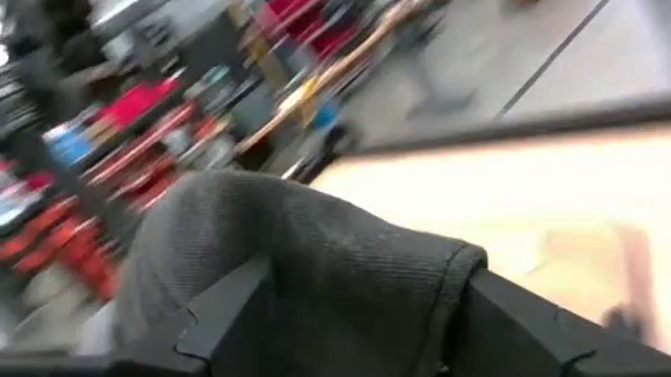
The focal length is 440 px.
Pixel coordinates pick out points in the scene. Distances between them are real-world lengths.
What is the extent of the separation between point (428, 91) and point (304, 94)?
110.1cm

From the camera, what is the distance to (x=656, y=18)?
93.97 inches

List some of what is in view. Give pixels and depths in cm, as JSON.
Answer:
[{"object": "hat", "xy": [308, 274], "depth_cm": 9.8}]

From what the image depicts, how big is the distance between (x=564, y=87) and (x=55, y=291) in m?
3.315

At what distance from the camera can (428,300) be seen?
8.9 centimetres

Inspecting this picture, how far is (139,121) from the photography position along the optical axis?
7.511ft

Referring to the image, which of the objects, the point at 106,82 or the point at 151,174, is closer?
the point at 106,82

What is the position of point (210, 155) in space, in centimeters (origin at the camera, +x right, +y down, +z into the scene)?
(-69.5, -18.0, 238.7)

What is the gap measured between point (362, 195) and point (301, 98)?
6.349 feet

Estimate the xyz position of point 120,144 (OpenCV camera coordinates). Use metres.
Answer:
(-1.145, -0.232, 2.258)

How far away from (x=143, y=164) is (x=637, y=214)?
233.1 centimetres

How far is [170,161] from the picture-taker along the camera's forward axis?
2.311 metres

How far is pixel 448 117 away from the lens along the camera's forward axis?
2.937m

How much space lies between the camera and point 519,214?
0.394 metres

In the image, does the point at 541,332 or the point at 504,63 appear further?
the point at 504,63

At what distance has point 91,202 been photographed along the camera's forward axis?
0.692m

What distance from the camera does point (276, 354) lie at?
3.94 inches

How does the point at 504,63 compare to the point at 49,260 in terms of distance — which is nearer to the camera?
the point at 49,260
